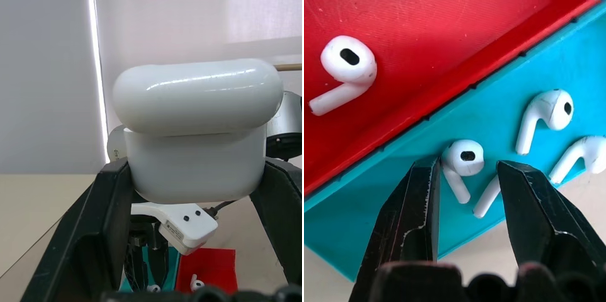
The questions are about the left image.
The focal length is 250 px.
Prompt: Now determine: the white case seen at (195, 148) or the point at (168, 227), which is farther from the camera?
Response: the point at (168, 227)

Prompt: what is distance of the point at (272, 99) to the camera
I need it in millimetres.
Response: approx. 67 mm

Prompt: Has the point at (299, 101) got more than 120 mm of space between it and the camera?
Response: yes

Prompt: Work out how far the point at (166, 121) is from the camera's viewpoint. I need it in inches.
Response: approx. 2.8 in

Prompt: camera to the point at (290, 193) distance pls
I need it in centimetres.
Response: approx. 6.8 cm

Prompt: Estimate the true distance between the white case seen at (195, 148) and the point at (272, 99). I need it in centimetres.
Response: approx. 2.8 cm

